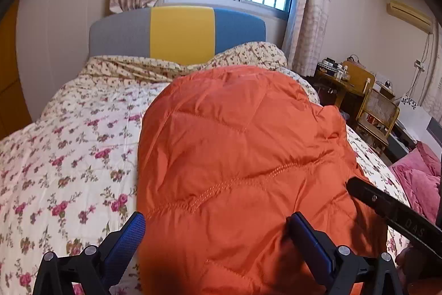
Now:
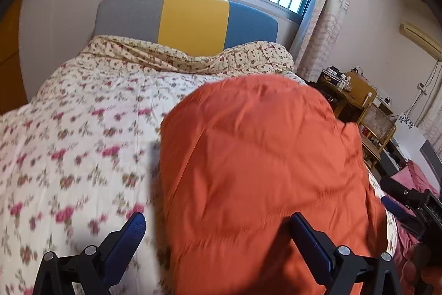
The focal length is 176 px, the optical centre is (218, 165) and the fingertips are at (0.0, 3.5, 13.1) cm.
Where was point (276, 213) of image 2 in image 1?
[231, 180]
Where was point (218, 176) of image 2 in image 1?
[177, 150]
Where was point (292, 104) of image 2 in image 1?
[254, 84]
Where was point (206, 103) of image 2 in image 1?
[174, 93]
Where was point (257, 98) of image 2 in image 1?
[221, 83]
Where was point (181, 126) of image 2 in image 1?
[153, 115]
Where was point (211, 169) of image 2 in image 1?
[171, 145]
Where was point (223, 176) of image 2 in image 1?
[181, 149]
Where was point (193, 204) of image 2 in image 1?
[155, 177]
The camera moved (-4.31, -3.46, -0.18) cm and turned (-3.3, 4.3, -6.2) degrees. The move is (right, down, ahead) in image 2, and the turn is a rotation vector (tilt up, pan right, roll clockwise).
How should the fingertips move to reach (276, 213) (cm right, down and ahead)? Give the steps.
Match in image 1: (231, 180)
Lens distortion: small
With the camera's turn undone = (231, 180) rotated by (3.3, -4.3, 6.2) degrees = (217, 170)
Parallax in x = 217 - 276 = -59 px
Pixels from centre = 217 - 218 = -1 px
Depth = (focal length * move right - pixels from centre * move ahead) / parallax = (176 * (-4.31) - (-1) * (-0.18)) / (-59) = (-758.56 - 0.18) / (-59) = -758.74 / (-59) = 12.9 cm
Right of the camera ≈ 4.5 cm
Down from the camera ≈ 3.7 cm
From the fingertips = (right, down, depth) - fingertips = (4.5, 3.7, 12.9) - (0.0, 3.5, 13.1) = (4.5, 0.2, -0.2) cm
Would closing now pinch that exact spot? maybe
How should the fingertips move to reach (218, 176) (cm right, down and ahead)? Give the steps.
Match in image 1: (177, 150)
Lens distortion: small
With the camera's turn undone = (177, 150) rotated by (3.3, -4.3, 6.2) degrees = (165, 134)
Parallax in x = 165 - 218 = -53 px
Pixels from centre = 165 - 218 = -53 px
Depth = (focal length * move right - pixels from centre * move ahead) / parallax = (176 * (-4.31) - (-53) * (-0.18)) / (-53) = (-758.56 - 9.54) / (-53) = -768.1 / (-53) = 14.5 cm
Right of the camera = (x - centre x) * depth / focal length = (218 - 218) * 14.5 / 176 = 0.0 cm
Down from the camera = (y - centre y) * depth / focal length = (176 - 165) * 14.5 / 176 = 0.9 cm
From the fingertips = (right, down, depth) - fingertips = (0.0, 0.9, 14.5) - (0.0, 3.5, 13.1) = (0.0, -2.6, 1.4) cm
Would closing now pinch that exact spot? no
